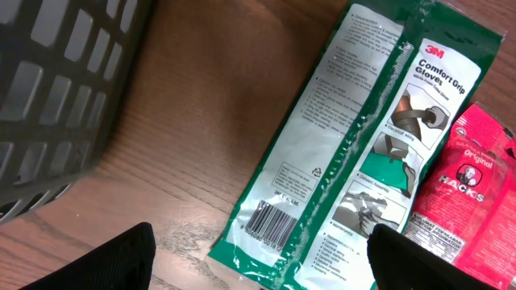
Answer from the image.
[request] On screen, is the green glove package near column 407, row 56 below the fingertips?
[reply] no
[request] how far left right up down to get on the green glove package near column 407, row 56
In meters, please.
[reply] 0.128 meters to the right / 0.044 meters up
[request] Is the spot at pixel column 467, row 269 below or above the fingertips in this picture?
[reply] below
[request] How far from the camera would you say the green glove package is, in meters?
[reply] 0.221 meters
